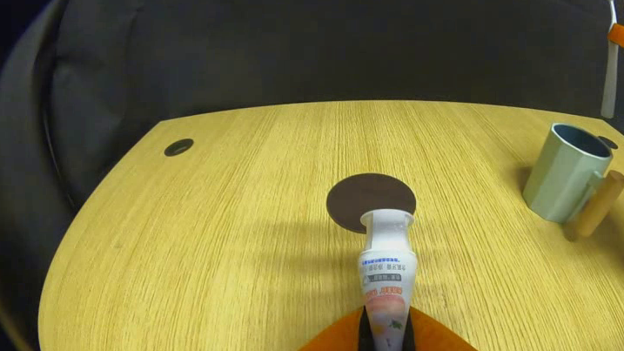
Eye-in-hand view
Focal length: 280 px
Prompt: What's the distance to the point at [317, 76] from the camera position in centimeters? Tell me briefly.
Response: Looks like 54.3cm.

Prompt: Can you tell how far the point at [390, 56] is from the camera in centimeters? Tell me briefly.
Response: 49.1cm or so.

Prompt: From this vantage point, how far off is the point at [298, 78] in centimeters? Tell me briefly.
Response: I'd estimate 55.1cm.

Prompt: Identify the one closer to the camera: the point at [378, 1] or the point at [164, 115]. Tell me briefly.
Response: The point at [378, 1], I think.

Prompt: I'd like the distance from the camera to the point at [213, 51]. (Unit: centimeters) Tell me briefly.
Response: It's 51.1cm away.

